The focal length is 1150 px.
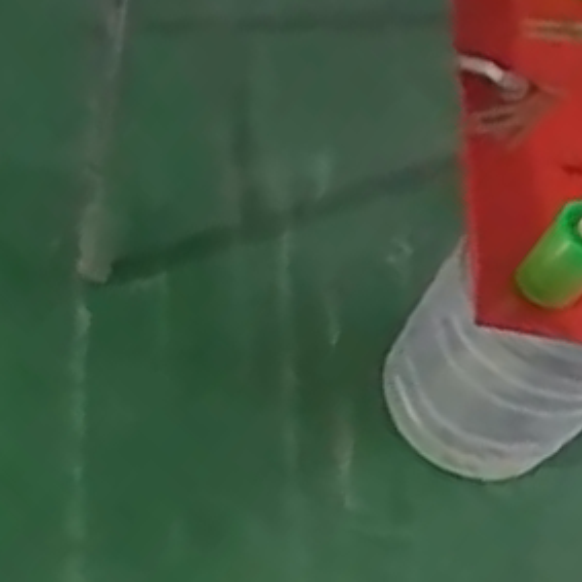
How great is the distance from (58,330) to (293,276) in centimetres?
47.1

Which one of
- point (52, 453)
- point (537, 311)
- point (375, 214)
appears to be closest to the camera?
point (537, 311)

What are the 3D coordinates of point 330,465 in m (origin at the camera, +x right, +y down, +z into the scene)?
(0.060, 0.276, 1.827)

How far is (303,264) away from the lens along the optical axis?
2.01 metres

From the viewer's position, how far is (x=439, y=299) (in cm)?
158.0

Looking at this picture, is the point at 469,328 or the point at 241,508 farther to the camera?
the point at 241,508

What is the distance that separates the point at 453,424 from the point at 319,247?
46.3 cm

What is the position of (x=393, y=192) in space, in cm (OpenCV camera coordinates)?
(17.4, -16.9, 205.1)

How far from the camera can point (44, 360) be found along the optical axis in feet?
5.31

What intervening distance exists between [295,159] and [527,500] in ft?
2.56

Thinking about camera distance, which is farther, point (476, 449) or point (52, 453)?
point (476, 449)

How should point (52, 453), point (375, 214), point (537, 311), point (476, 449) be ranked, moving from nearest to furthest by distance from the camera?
point (537, 311), point (52, 453), point (476, 449), point (375, 214)

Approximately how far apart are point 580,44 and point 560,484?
74.6 centimetres

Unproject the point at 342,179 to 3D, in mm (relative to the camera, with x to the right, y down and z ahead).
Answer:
(90, -201, 2150)

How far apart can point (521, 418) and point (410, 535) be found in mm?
269

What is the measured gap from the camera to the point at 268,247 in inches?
80.42

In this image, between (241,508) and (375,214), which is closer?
(241,508)

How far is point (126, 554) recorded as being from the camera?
5.576ft

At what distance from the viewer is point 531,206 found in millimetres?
1165

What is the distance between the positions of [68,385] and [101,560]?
28.3cm

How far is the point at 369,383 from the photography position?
1.87 metres

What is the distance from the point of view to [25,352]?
63.84 inches

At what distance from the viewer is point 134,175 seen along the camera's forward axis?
2.18 m
